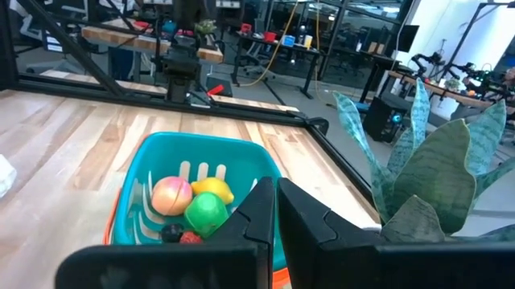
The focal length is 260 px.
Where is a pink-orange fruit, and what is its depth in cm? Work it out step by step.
Location: (172, 195)
Edges: (152, 196), (191, 196)
Size in the image = 191 - 152 = 39 px
Actual size: about 6.0 cm
Distance = focal length * actual size / size in the image = 260 * 6.0 / 39 = 40.0 cm
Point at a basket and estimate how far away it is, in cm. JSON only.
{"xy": [190, 156], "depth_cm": 45.8}
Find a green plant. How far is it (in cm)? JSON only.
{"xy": [433, 180], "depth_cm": 23.8}
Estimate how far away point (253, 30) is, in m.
3.48
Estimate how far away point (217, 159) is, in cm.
46.5
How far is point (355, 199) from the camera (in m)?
0.60
